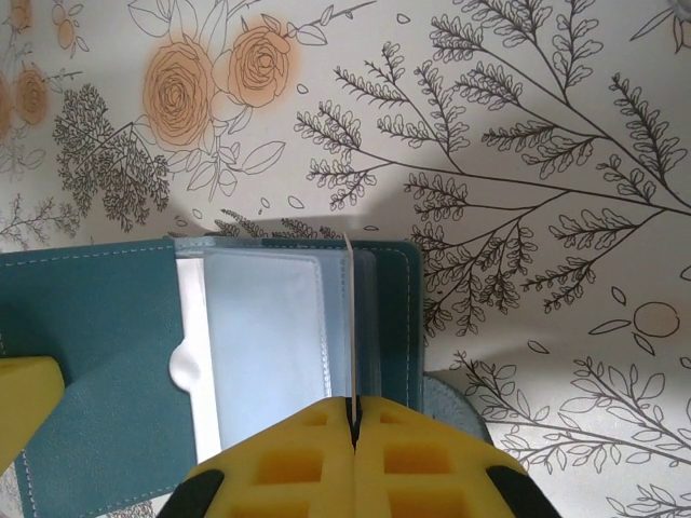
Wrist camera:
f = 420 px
[INFO] estimated 3D distance, the spot at pixel (513,153) to the spot at pixel (667,316): 2 in
[INFO] spatial distance the spot at pixel (257,258) to the spot at pixel (325,33): 3 in
[INFO] distance from the spot at pixel (285,135) to the spot at pixel (572,394): 5 in
[INFO] the spot at pixel (134,317) z-depth: 6 in
[INFO] the spot at pixel (667,316)/the spot at pixel (325,33) farther from lens: The spot at pixel (325,33)
